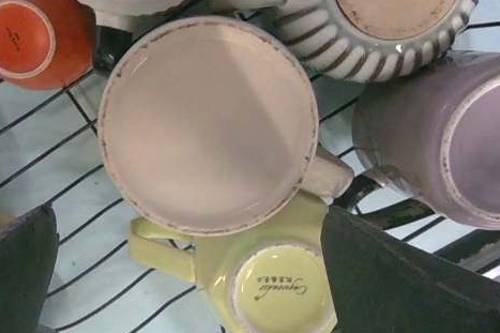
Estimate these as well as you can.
Question: Turning the photo upside down by flipping it top to bottom, on which side would the mauve cup at <485, 137> appear, right or left?
Answer: right

Question: Once the image is turned upside down by a half-turn rotation, is the upturned cream cup at <207, 126> on the right or left of the mauve cup at <485, 137>?
Answer: right

Question: If objects in the photo were listed from top to bottom, which of the yellow-green cup at <276, 287> or the upturned cream cup at <207, 126> would come earlier?
Answer: the upturned cream cup

